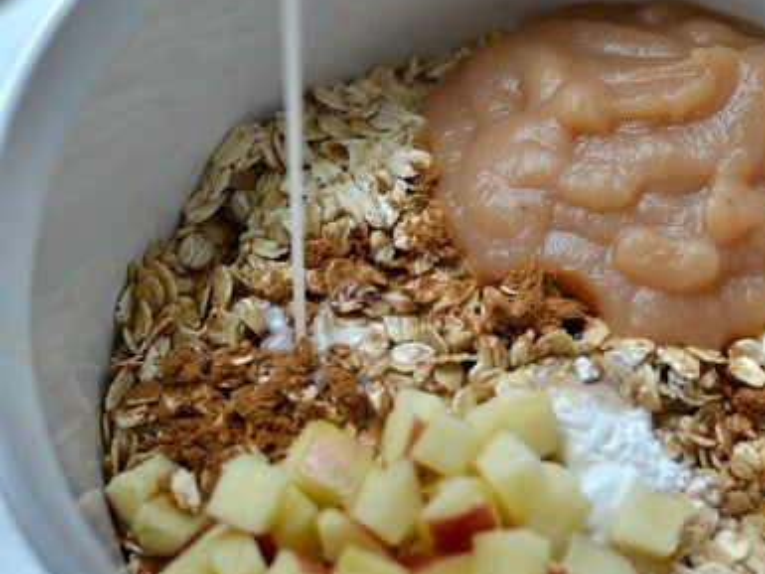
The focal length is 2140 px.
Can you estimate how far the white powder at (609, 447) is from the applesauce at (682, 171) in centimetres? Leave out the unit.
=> 5.3
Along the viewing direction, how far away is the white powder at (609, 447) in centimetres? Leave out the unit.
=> 36.4
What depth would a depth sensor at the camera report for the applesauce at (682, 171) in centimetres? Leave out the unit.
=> 38.3
